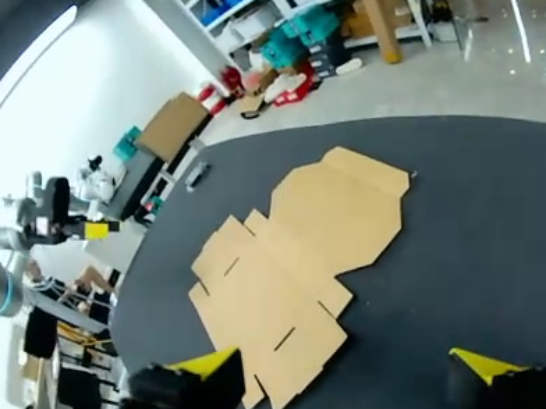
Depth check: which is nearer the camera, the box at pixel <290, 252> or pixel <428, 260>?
pixel <428, 260>
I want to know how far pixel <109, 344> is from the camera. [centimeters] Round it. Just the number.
156
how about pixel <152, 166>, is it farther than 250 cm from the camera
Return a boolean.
false
